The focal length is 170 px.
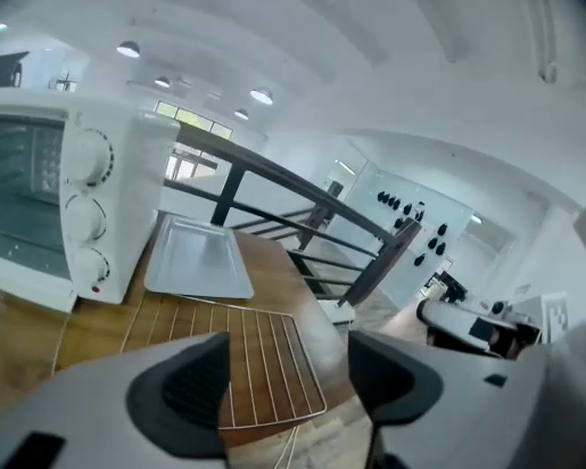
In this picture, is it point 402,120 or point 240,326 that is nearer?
point 240,326

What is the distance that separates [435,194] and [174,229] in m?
4.11

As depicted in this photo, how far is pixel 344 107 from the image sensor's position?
2758 mm

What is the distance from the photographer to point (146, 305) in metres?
0.21

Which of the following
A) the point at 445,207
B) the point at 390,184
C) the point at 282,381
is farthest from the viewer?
the point at 390,184

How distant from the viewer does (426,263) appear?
2762mm

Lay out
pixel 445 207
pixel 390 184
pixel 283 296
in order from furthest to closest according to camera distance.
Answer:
pixel 390 184 → pixel 445 207 → pixel 283 296

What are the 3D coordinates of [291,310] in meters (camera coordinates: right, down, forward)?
(-0.002, 0.181, 0.386)

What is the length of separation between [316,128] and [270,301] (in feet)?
12.58

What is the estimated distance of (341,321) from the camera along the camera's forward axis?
1.58 m

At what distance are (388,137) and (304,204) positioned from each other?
5.082ft

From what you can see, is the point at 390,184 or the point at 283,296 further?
the point at 390,184

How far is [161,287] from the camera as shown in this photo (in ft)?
0.81

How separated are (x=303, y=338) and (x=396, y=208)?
13.086ft

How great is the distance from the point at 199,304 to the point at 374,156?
458.4 centimetres

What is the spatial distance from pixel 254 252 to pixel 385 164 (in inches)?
173.58

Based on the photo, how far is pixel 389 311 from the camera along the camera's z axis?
2593 millimetres

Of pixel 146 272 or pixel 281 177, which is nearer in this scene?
pixel 146 272

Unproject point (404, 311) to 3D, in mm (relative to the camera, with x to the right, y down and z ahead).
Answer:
(2273, 1508, 2918)

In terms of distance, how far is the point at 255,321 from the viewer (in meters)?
0.30

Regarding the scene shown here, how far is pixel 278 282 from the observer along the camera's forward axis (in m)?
0.47

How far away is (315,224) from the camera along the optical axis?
110.24 inches

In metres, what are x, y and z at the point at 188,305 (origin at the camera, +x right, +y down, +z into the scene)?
(-0.187, 0.124, 0.260)
